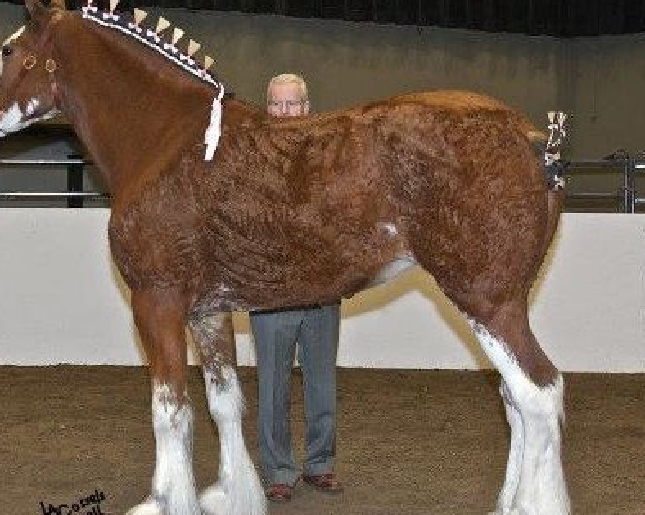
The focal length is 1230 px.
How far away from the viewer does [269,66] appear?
579 inches

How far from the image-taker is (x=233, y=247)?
4041 mm

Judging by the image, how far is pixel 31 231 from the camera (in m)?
8.10

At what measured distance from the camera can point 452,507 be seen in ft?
15.7

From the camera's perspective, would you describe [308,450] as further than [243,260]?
Yes

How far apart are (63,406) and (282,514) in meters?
2.58

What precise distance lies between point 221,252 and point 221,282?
12 centimetres

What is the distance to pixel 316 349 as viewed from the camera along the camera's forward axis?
5016 millimetres

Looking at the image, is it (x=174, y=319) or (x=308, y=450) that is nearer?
(x=174, y=319)

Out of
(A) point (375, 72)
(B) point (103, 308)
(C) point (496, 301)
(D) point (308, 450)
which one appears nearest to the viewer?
(C) point (496, 301)

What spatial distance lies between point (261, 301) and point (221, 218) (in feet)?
1.09

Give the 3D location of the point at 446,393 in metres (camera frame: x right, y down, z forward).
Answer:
(0.74, 0.82, 7.45)

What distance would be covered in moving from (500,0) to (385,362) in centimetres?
815

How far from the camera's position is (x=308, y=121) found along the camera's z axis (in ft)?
13.2

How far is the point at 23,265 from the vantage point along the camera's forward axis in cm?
808

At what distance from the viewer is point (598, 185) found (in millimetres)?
15993

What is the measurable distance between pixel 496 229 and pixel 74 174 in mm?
8863

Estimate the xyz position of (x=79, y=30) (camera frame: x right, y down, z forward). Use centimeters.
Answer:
(-89, -84, 444)

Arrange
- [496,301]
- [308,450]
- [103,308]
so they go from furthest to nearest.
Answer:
[103,308], [308,450], [496,301]

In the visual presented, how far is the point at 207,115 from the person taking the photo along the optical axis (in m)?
4.27

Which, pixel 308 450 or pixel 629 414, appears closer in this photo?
pixel 308 450

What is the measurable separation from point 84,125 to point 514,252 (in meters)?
1.69

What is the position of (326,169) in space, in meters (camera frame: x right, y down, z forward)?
(0.01, -0.28, 3.89)
